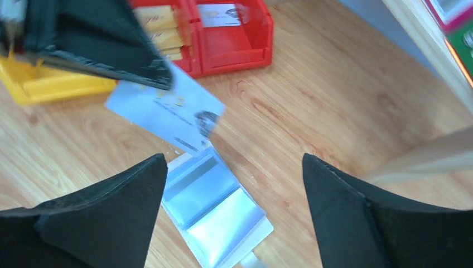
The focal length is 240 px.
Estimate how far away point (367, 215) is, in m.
0.075
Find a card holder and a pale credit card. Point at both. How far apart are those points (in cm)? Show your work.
Card holder: pixel (215, 214), depth ≈ 31.3 cm
Pale credit card: pixel (168, 111), depth ≈ 18.1 cm
Offset in the image plane ≈ 12.5 cm
Depth offset = 31.3 - 18.1 = 13.2 cm
Straight-line distance = √(offset in the image plane² + depth offset²) = √(12.5² + 13.2²) = 18.2 cm
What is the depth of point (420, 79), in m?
0.505
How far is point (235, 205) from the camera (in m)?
0.322
